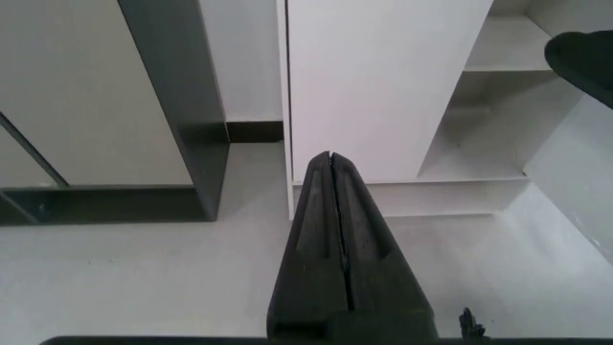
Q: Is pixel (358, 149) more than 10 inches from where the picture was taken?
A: Yes
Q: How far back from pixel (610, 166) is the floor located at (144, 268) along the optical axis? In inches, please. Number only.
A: 5.8
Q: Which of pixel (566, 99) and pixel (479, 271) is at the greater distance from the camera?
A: pixel (479, 271)
